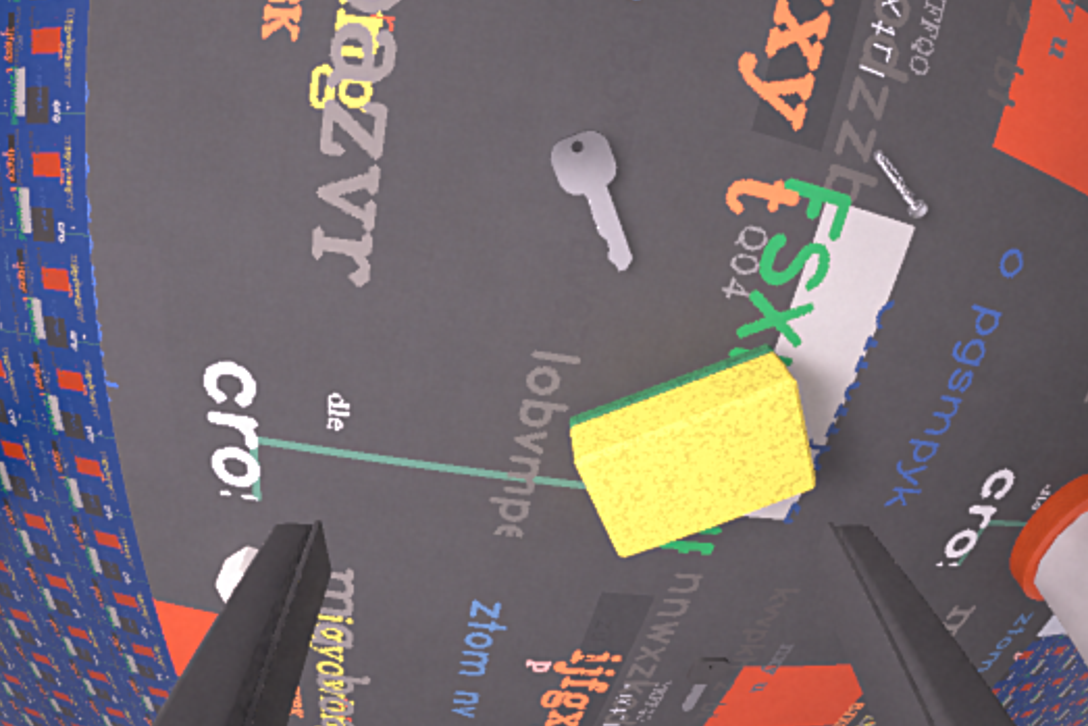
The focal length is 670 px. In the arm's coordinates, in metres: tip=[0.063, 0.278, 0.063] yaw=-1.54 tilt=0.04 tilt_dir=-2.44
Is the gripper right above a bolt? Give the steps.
Bolt: pixel (901, 186)
Spot straight below the gripper: (537, 242)
Offset right in the image ≈ 0.132 m
Offset up in the image ≈ 0.032 m
Image right, in the arm's axes = (cos(yaw), sin(yaw)) = (cos(-1.54), sin(-1.54)) = (0.031, -1.000)
Image up, in the arm's axes = (-sin(yaw), cos(yaw)) = (1.000, 0.031)
Move = offset right * image right + offset up * image up = 0.132 * (0.031, -1.000) + 0.032 * (1.000, 0.031) = (0.036, -0.131) m
Target = tip + move = (0.063, 0.278) + (0.036, -0.131) = (0.099, 0.147) m
Distance to move = sqrt(0.036^2 + (-0.131)^2) = 0.136 m
Lined up (within 0.02 m)? 0.136 >= 0.02, so no
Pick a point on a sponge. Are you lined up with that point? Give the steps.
Sponge: pixel (695, 450)
Spot straight below the gripper: (537, 242)
Offset right in the image ≈ 0.057 m
Offset up in the image ≈ -0.066 m
Image right, in the arm's axes = (cos(yaw), sin(yaw)) = (cos(-1.54), sin(-1.54)) = (0.031, -1.000)
Image up, in the arm's axes = (-sin(yaw), cos(yaw)) = (1.000, 0.031)
Move = offset right * image right + offset up * image up = 0.057 * (0.031, -1.000) + (-0.066) * (1.000, 0.031) = (-0.064, -0.059) m
Target = tip + move = (0.063, 0.278) + (-0.064, -0.059) = (-0.001, 0.219) m
Distance to move = sqrt((-0.064)^2 + (-0.059)^2) = 0.087 m
Lined up (within 0.02 m)? 0.087 >= 0.02, so no
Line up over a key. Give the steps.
Key: pixel (593, 182)
Spot straight below the gripper: (537, 242)
Offset right in the image ≈ 0.018 m
Offset up in the image ≈ 0.022 m
Image right, in the arm's axes = (cos(yaw), sin(yaw)) = (cos(-1.54), sin(-1.54)) = (0.031, -1.000)
Image up, in the arm's axes = (-sin(yaw), cos(yaw)) = (1.000, 0.031)
Move = offset right * image right + offset up * image up = 0.018 * (0.031, -1.000) + 0.022 * (1.000, 0.031) = (0.023, -0.017) m
Target = tip + move = (0.063, 0.278) + (0.023, -0.017) = (0.086, 0.261) m
Distance to move = sqrt(0.023^2 + (-0.017)^2) = 0.029 m
Lined up before moving (within 0.02 m)? 0.029 >= 0.02, so no
